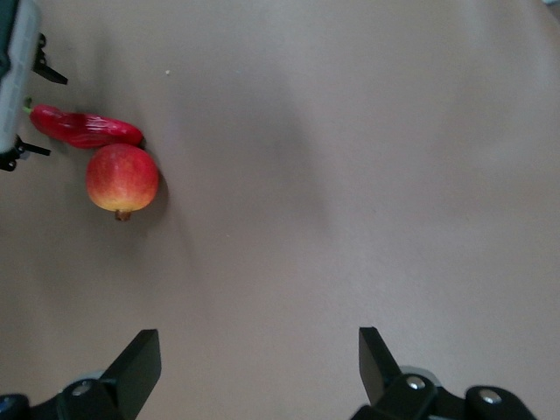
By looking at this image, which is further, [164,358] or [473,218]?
[164,358]

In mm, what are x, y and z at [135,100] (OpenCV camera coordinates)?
(-185, -140, 425)

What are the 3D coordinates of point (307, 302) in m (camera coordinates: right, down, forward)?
(0.030, 0.107, 0.397)

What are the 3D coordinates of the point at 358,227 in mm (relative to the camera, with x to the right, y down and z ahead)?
(88, 18, 390)

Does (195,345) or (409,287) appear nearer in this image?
(409,287)

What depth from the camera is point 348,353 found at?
0.391 m

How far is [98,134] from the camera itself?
39.7 cm

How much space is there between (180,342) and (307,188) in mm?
245

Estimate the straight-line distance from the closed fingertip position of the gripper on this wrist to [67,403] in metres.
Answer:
0.084

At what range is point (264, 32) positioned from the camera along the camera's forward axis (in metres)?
0.404

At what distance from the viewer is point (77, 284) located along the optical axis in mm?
433

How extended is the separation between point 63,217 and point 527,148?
0.563 metres

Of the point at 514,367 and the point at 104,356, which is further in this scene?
the point at 104,356

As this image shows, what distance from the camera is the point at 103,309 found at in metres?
0.428

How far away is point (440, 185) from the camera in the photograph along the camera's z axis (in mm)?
379

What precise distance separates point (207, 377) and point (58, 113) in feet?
1.203

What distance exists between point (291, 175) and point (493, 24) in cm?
27.9

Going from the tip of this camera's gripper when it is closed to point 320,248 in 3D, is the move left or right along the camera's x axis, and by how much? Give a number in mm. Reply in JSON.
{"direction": "right", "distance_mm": 56}

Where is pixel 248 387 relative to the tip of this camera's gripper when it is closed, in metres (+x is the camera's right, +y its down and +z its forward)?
(-0.030, 0.152, 0.241)

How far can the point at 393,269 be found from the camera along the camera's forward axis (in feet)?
1.263

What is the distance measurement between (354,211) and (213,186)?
0.171 m

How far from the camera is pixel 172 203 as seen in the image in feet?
1.371

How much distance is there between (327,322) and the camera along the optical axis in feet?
1.292

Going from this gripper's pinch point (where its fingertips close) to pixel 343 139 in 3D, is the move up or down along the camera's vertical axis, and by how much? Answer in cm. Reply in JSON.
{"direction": "up", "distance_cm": 14.3}

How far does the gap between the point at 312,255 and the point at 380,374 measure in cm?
28.2
